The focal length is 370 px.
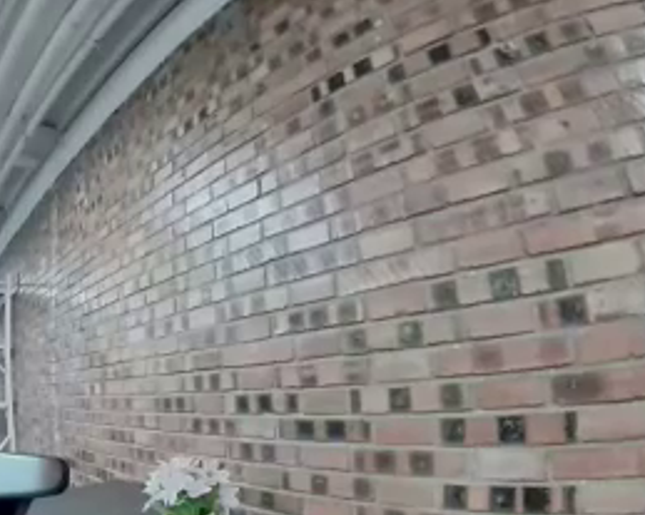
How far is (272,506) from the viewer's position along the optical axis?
76.2cm

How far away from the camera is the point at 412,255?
73.1 centimetres

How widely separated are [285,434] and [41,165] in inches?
99.95

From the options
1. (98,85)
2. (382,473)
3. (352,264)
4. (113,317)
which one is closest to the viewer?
(382,473)

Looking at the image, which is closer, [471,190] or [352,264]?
[471,190]

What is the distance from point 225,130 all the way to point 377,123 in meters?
0.495

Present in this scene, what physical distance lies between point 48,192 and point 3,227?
1266mm

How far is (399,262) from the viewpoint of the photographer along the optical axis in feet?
2.430

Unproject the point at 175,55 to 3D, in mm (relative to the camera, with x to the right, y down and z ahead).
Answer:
(-538, -817, 1367)

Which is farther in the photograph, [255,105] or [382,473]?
[255,105]

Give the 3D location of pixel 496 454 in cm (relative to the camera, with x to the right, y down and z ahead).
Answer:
(30.8, 31.5, 56.9)

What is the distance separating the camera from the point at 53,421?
1.525 metres

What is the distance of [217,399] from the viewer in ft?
3.020

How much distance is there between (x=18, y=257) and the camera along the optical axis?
2237mm

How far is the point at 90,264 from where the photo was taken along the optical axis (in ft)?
4.825

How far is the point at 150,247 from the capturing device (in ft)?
3.972

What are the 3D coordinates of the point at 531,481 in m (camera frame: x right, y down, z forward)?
(0.363, 0.346, 0.530)

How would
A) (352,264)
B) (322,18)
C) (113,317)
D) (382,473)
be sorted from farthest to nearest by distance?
(113,317)
(322,18)
(352,264)
(382,473)

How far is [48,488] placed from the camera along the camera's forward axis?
0.157m

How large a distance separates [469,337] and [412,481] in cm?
28.7

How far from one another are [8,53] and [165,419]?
5.616ft

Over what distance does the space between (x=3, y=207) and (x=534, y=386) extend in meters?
4.093

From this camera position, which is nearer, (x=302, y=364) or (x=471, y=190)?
(x=471, y=190)
